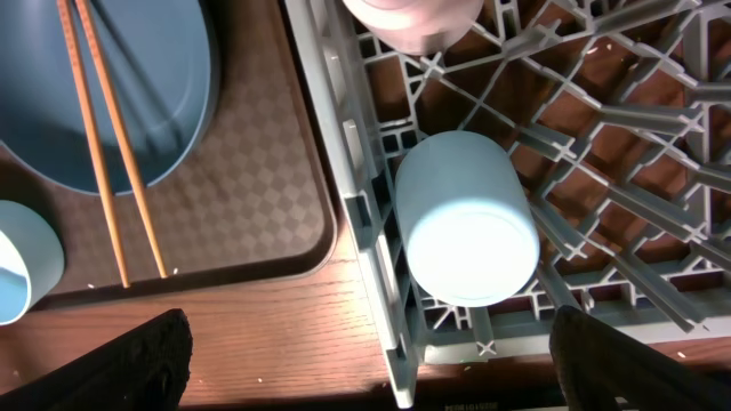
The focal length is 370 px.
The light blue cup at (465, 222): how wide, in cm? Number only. 6.5
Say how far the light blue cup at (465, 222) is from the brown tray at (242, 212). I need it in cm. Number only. 20.4
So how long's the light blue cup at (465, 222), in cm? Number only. 10.4
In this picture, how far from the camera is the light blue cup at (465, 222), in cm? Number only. 17.8
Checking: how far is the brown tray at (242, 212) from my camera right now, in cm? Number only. 31.5
